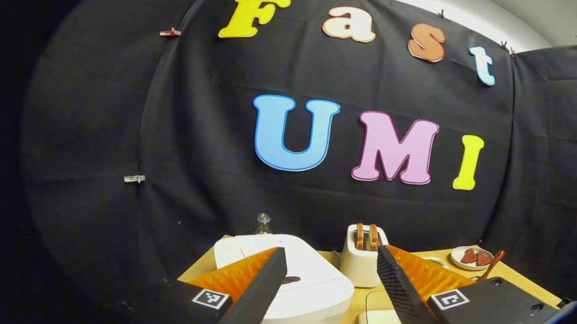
Is the spot at (235, 77) set back farther from the camera than the white rice cooker seen at (302, 297)? Write 1 for yes and 0 for no. -> 1
Checking: how far is the spot at (231, 172) from my camera right now (centimeters)? Answer in a sentence. -> It's 81.3 cm away.
How far is the spot at (315, 4) from me, looking through this camera (centimeters)? Tell me briefly. -> 71.5 cm, roughly.
Let me know the depth of the spot at (225, 291). (Unit: centimeters) Answer in a sentence. -> It's roughly 8.7 cm from the lens.
How far into the scene is the spot at (453, 96), counting from the camera (centimeters)? Tell me briefly. -> Approximately 69.2 cm.
Depth reading at the spot at (303, 213) (centimeters)? Tell me briefly. -> 81.3 cm from the camera.
